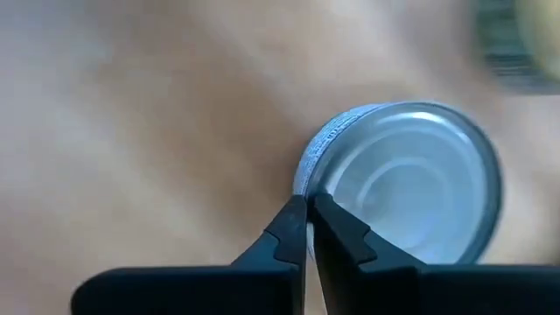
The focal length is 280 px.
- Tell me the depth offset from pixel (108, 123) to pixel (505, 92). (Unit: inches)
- ~1.1 inches
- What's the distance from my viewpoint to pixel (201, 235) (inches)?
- ~5.0 inches
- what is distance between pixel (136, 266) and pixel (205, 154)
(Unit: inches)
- ~2.3 inches
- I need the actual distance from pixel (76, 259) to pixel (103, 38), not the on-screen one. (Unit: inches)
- ~3.6 inches
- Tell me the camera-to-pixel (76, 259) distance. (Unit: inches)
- ~4.8 inches
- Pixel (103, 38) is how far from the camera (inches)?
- ~4.2 inches
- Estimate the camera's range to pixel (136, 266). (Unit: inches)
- ~5.0 inches
